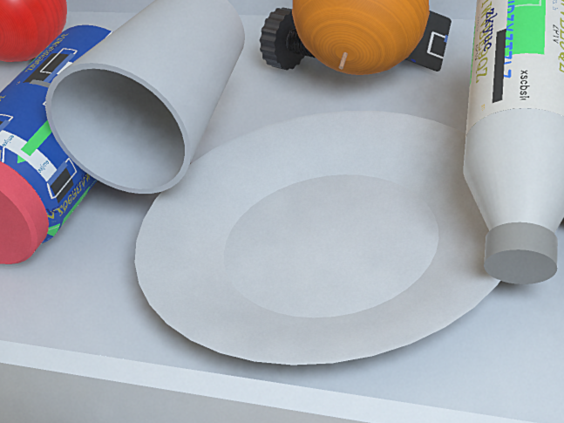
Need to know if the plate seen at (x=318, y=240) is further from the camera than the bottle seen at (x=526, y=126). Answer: yes
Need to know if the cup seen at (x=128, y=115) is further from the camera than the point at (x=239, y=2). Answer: no
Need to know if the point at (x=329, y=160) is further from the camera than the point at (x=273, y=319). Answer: yes
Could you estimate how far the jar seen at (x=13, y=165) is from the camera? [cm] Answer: 45.2 cm
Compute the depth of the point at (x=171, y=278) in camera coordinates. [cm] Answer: 43.4 cm
